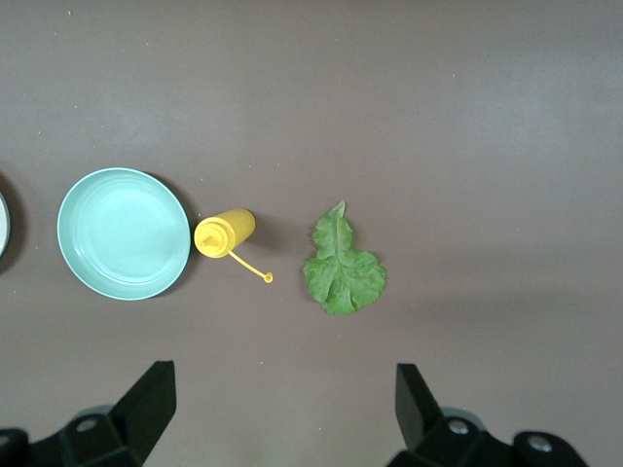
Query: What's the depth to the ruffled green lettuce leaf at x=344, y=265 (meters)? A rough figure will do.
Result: That's 0.56 meters.
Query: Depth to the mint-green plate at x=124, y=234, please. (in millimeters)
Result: Looks like 568 millimeters.
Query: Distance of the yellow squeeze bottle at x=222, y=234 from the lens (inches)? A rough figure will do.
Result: 16 inches, roughly.
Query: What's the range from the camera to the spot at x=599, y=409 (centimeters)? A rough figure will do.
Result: Close to 60 centimeters.
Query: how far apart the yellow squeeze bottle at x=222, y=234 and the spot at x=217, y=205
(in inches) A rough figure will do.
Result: Best guess: 6 inches.
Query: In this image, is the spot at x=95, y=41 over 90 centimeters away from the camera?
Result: no
